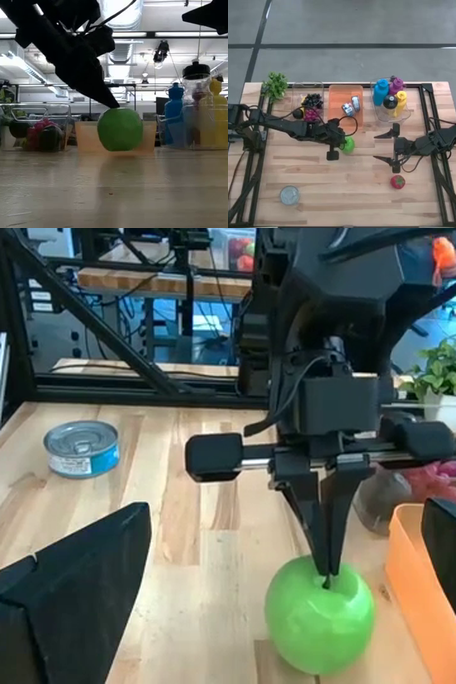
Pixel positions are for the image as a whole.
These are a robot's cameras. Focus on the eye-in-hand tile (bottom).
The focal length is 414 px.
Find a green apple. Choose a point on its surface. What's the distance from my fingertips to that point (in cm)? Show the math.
Where the fingertips would meet: at (297, 523), depth ≈ 10.9 cm
Green apple: at (319, 613), depth ≈ 28.4 cm
Ahead = object depth - fingertip depth = 28.4 - 10.9 = 17.5 cm
Right of the fingertips ≈ 3.2 cm
Down from the fingertips ≈ 9.3 cm
Total distance = √(ahead² + right² + down²) = √(17.5² + 3.2² + 9.3²) = 20.1 cm
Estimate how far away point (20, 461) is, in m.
0.501
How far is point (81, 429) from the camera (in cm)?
51.6
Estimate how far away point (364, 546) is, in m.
0.435
